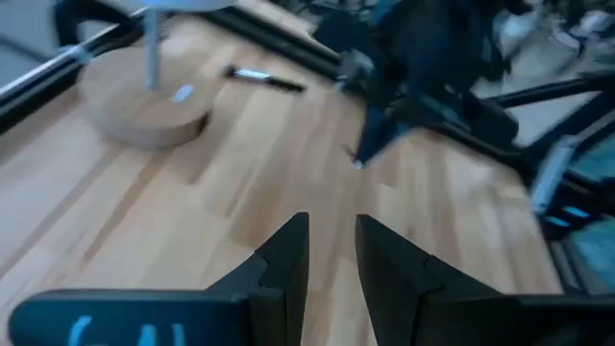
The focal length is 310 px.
Along the camera's viewing axis, the spot at pixel 359,142 is 0.288 metres out.
Of the spot at pixel 269,91 and the spot at pixel 443,135, the camera is farther from the spot at pixel 443,135.
The estimated depth of the spot at pixel 251,111 from the camera is 0.450 metres.
Of the spot at pixel 471,247 and the spot at pixel 529,217, the one nearer the lens is the spot at pixel 471,247.
Relative to the camera, the spot at pixel 96,319 sits at a depth of 0.034 metres.
